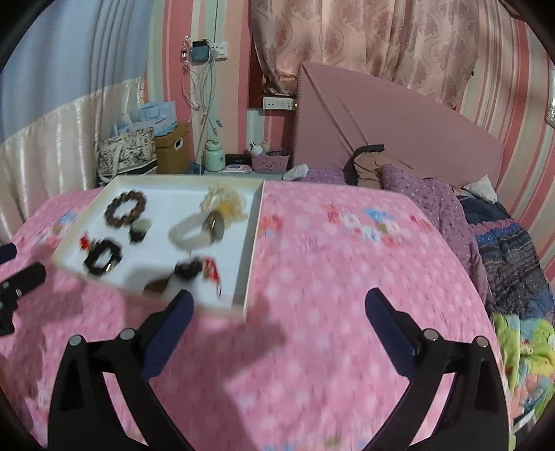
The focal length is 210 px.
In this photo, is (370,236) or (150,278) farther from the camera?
(370,236)

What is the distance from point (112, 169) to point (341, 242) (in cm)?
77.0

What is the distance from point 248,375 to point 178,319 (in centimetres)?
13.3

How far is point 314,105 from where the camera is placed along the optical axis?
851 mm

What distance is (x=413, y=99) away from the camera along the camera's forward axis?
0.850 metres

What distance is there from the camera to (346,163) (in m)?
1.016

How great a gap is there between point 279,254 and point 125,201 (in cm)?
31.7

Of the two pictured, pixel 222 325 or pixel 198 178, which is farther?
pixel 198 178

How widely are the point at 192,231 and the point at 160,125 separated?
2.495 ft

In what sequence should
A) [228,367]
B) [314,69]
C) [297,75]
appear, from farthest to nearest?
1. [297,75]
2. [314,69]
3. [228,367]

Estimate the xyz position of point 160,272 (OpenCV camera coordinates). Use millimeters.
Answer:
(-153, 59, 247)

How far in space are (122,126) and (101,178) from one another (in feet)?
1.059

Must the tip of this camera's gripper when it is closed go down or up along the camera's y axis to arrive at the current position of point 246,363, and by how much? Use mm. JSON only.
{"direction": "down", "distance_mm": 98}

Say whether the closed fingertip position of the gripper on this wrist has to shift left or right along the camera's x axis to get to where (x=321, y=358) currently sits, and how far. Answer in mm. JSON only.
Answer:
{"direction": "right", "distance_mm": 44}

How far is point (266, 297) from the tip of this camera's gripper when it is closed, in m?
0.118

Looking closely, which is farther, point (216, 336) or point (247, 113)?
point (247, 113)

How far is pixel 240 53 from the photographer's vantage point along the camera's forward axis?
0.738 m

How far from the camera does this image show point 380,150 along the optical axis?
964 mm

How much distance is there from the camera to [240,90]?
0.872 meters

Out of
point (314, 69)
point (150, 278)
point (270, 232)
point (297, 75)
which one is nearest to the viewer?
point (150, 278)

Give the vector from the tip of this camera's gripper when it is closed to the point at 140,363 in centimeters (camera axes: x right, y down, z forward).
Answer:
(-5.0, 1.2, -7.6)

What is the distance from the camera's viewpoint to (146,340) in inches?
2.44

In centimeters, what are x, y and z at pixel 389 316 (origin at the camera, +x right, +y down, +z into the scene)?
(4.9, 3.9, 7.9)

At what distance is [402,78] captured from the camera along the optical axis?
811 millimetres

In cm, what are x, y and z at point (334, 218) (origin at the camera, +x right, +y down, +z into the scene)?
(9.3, -1.5, 33.9)

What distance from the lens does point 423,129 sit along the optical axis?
937mm

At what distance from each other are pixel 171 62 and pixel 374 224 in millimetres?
1111
